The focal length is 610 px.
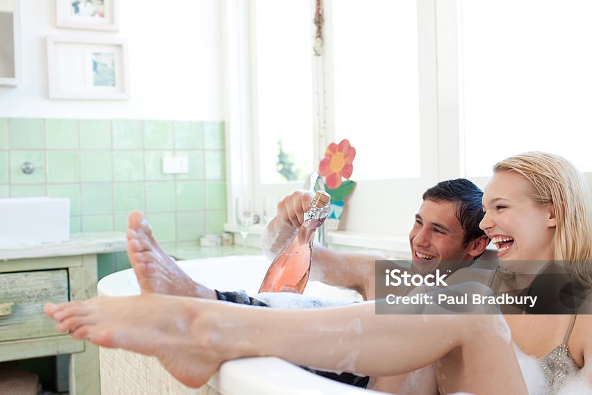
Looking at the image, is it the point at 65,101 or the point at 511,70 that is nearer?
the point at 511,70

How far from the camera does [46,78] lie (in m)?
2.64

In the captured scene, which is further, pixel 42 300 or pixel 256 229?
pixel 256 229

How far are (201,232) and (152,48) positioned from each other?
2.90ft

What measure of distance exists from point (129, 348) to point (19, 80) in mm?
2053

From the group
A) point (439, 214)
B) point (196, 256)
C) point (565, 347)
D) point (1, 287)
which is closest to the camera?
point (565, 347)

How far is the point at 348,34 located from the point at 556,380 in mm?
1517

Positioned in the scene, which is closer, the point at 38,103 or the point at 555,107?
the point at 555,107

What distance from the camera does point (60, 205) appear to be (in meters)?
2.23

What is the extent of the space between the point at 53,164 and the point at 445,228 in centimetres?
188

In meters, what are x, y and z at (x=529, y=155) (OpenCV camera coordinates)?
(0.44, -0.08, 1.16)

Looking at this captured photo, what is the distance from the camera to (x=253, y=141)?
295cm

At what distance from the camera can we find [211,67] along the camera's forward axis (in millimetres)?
2986

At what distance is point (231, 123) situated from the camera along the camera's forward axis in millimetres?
2930

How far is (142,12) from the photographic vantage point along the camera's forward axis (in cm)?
283

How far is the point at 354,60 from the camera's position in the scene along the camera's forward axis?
218cm

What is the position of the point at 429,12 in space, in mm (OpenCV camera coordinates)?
(383, -531, 1765)

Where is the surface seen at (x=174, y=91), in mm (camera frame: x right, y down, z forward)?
(-570, -497, 2900)

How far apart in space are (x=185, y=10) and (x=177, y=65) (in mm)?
271

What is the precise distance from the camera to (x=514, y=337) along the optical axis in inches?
44.0

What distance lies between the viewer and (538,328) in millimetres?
1089

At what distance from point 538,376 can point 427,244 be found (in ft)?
1.46

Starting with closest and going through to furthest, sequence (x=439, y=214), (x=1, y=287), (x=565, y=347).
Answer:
(x=565, y=347)
(x=439, y=214)
(x=1, y=287)
